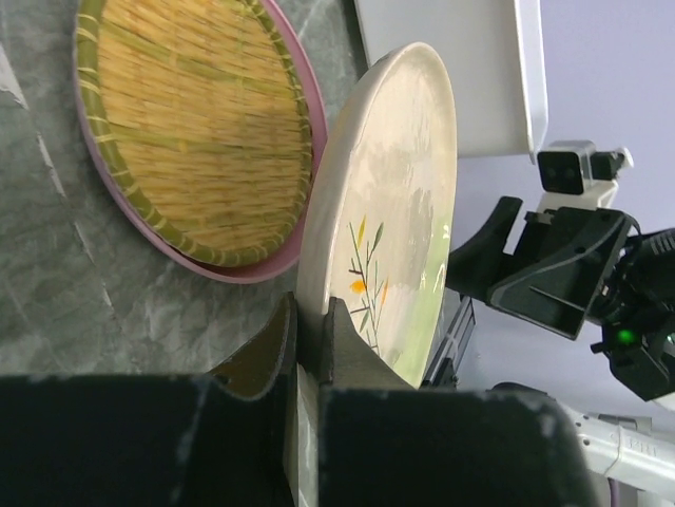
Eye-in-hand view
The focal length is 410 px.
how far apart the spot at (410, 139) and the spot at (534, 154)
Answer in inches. Roughly 8.3 inches in a straight line.
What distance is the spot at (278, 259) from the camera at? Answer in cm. It's about 28.2 centimetres away.
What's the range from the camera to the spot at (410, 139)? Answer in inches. I'd say 8.7 inches.
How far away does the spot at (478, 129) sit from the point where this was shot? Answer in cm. About 39.1 centimetres.
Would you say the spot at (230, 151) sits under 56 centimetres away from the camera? yep
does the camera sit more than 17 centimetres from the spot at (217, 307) yep
